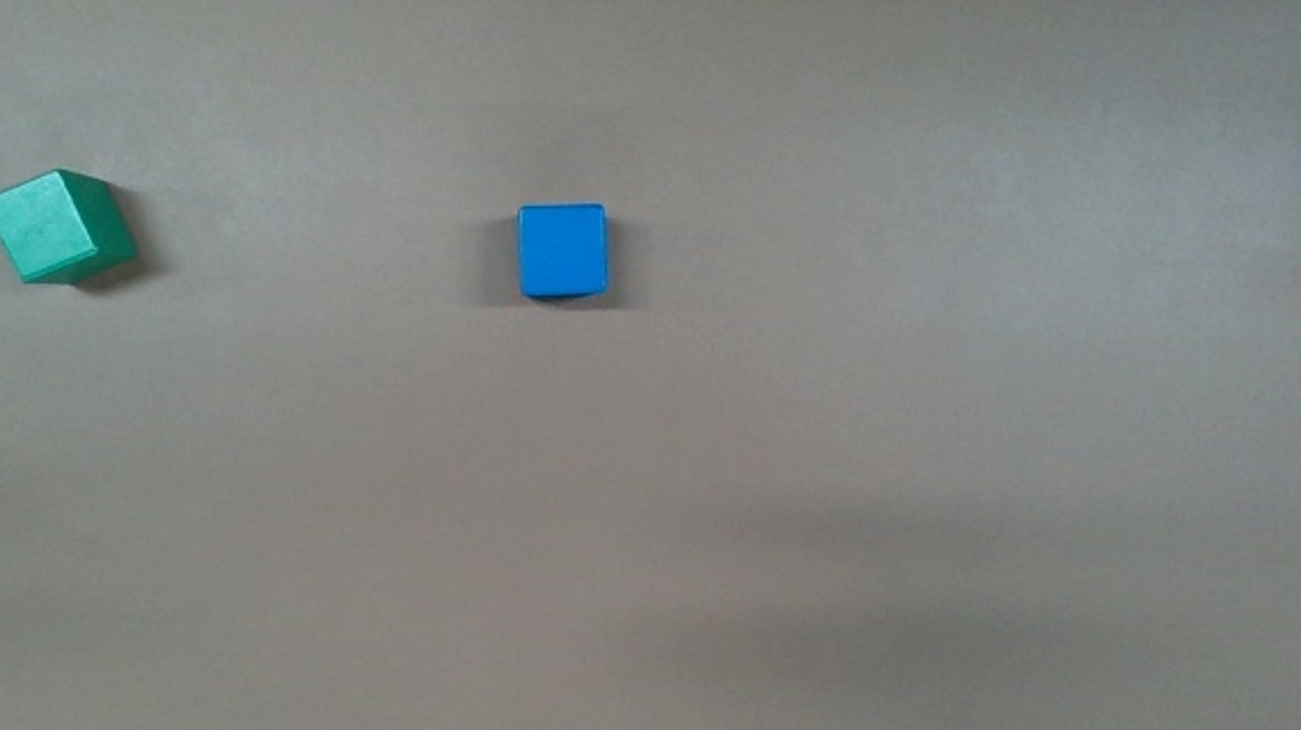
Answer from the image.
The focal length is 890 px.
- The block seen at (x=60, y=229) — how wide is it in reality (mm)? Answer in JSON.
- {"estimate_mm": 65}
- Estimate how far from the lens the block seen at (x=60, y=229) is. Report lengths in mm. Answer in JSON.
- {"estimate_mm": 490}
